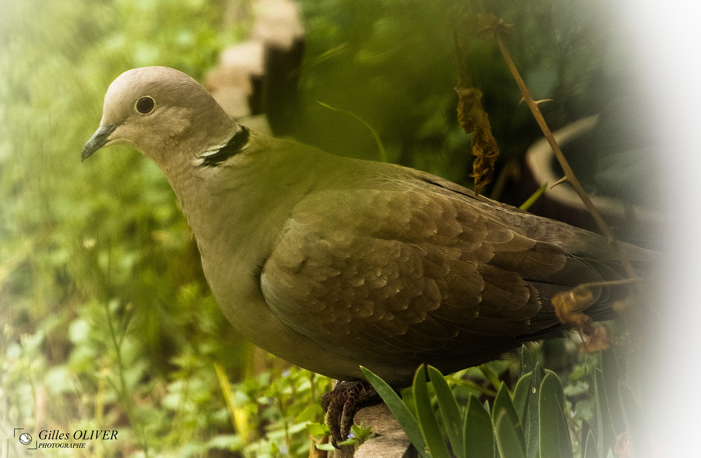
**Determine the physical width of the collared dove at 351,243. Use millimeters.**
I'd put it at 108 mm.

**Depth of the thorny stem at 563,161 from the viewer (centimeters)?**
About 30.1 cm.

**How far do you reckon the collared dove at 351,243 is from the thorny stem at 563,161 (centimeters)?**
About 11.0 cm, straight-line.

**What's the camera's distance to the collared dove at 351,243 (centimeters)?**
Somewhere near 36.0 cm.

